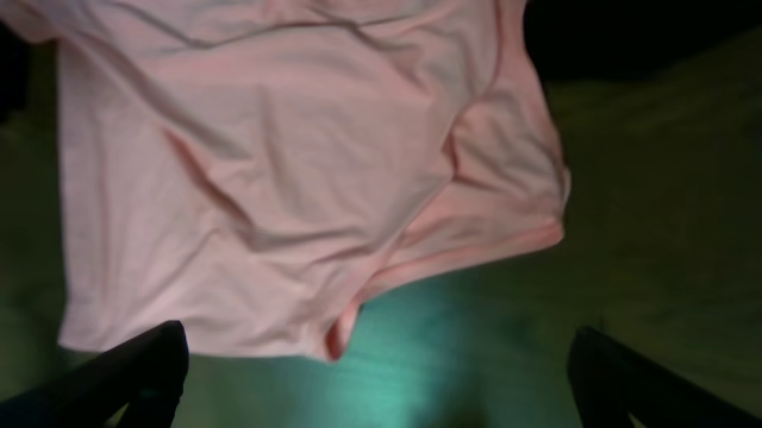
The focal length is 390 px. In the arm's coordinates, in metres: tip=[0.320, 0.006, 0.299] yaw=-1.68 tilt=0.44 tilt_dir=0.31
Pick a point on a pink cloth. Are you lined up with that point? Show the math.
Pink cloth: at (311, 148)
Where the gripper would land: (436, 238)
Offset right in the picture: about -0.136 m
Offset up in the picture: about 0.096 m
Picture right, in the arm's axes = (cos(yaw), sin(yaw)) = (cos(-1.68), sin(-1.68)) = (-0.109, -0.994)
Picture up, in the arm's axes = (-sin(yaw), cos(yaw)) = (0.994, -0.109)
Move = offset right * picture right + offset up * picture up = -0.136 * (-0.109, -0.994) + 0.096 * (0.994, -0.109) = (0.110, 0.125) m
Target = tip + move = (0.320, 0.006) + (0.110, 0.125) = (0.430, 0.131) m
Distance to move = sqrt(0.110^2 + 0.125^2) = 0.167 m
Lined up (within 0.02 m)? 0.167 >= 0.02, so no
